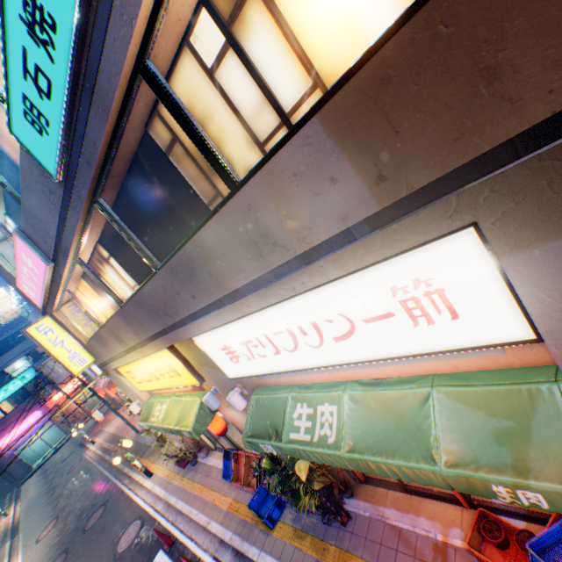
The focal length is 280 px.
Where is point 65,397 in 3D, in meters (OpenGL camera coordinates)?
(-28.60, -15.44, -37.28)

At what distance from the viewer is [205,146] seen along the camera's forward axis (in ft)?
10.0

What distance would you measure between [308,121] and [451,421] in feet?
11.3

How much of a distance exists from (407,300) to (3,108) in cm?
793

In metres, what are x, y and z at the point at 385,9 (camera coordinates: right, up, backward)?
(0.80, 2.08, -2.15)

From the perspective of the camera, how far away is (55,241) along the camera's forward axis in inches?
251

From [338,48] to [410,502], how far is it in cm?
774

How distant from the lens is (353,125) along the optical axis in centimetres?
215

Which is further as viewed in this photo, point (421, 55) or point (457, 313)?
point (457, 313)

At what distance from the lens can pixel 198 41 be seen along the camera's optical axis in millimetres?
2953

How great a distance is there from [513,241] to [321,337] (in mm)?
2459

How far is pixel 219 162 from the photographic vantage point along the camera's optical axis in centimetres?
309

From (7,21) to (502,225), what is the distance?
5.40m

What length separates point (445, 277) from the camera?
261 centimetres

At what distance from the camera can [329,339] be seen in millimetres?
3906

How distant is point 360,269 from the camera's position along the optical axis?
300cm

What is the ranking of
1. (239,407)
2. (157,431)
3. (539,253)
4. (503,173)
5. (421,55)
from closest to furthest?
(421,55), (503,173), (539,253), (239,407), (157,431)

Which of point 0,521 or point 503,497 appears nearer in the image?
point 503,497

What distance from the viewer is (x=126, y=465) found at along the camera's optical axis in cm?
1662

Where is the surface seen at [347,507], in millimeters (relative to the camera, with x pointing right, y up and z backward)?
(1548, -5281, -6562)

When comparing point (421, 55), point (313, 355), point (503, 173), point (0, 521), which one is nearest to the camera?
point (421, 55)

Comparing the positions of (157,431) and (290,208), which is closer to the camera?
(290,208)

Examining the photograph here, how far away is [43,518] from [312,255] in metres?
28.1
